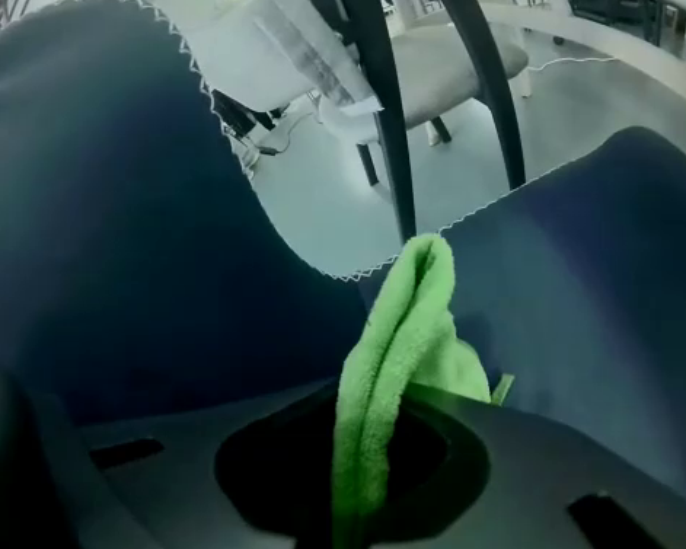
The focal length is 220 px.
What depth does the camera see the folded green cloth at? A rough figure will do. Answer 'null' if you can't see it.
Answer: Roughly 79 mm
